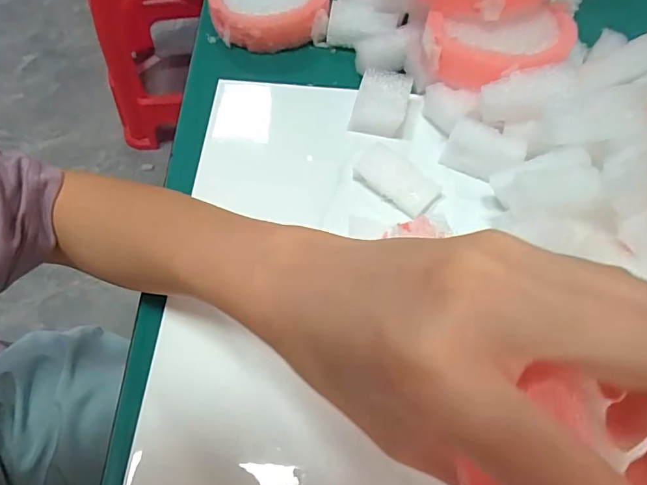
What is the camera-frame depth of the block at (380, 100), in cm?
33.3
